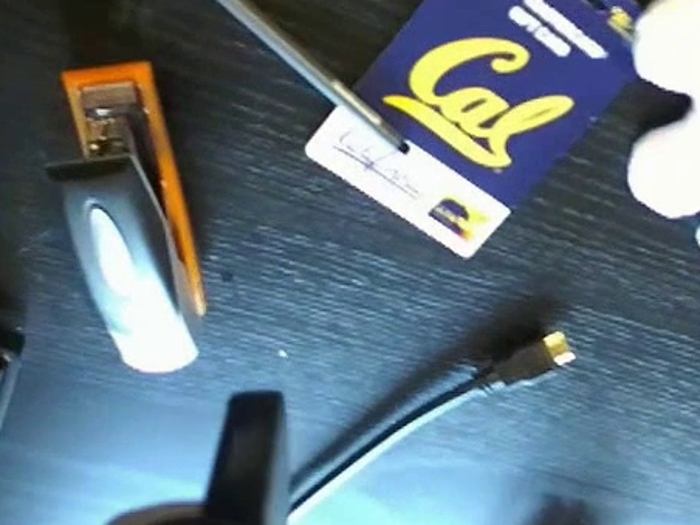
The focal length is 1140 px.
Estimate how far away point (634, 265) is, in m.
0.54
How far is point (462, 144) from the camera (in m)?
0.49
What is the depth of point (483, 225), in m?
0.52
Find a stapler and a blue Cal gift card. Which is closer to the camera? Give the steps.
Stapler: pixel (123, 181), depth ≈ 40.1 cm
Blue Cal gift card: pixel (500, 73), depth ≈ 47.3 cm
Comparison: 40.1 < 47.3
Closer: stapler
